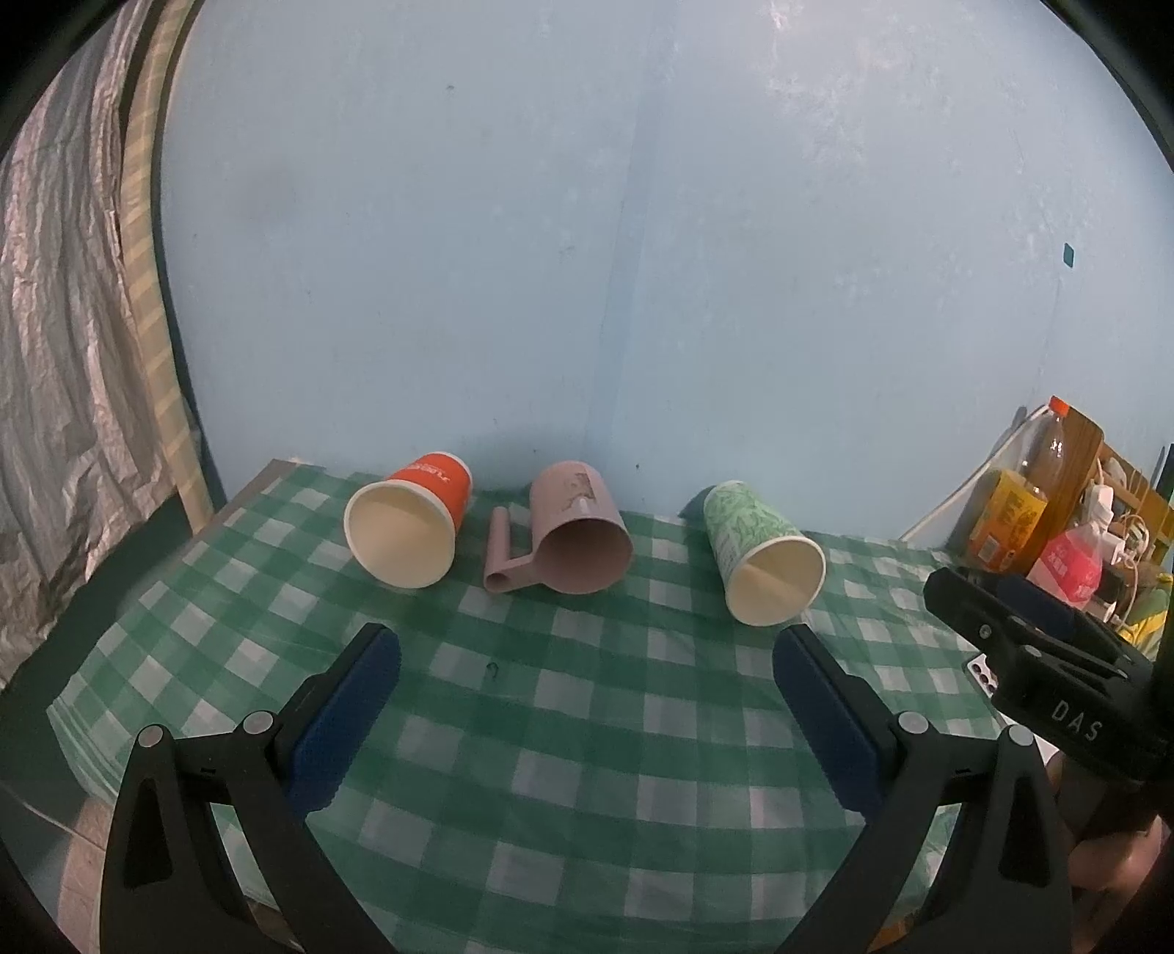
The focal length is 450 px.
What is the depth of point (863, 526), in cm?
46.8
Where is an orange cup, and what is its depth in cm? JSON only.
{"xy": [401, 525], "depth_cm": 31.2}
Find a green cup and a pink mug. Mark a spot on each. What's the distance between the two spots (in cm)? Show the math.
Green cup: at (772, 571), depth ≈ 36.0 cm
Pink mug: at (580, 544), depth ≈ 35.4 cm
Offset in the image plane ≈ 16.6 cm
Depth offset = 36.0 − 35.4 = 0.6 cm
Total distance = √(offset in the image plane² + depth offset²) = √(16.6² + 0.6²) = 16.6 cm
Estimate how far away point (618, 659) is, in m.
0.296
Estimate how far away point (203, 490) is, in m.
0.390
